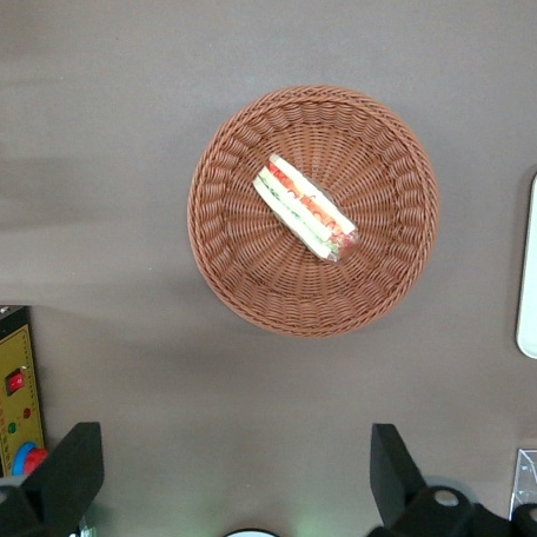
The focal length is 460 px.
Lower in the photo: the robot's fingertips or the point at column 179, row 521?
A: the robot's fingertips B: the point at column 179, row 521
B
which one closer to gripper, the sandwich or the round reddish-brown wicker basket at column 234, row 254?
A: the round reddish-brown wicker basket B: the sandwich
B
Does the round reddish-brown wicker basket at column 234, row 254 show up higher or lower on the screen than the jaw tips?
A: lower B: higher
B
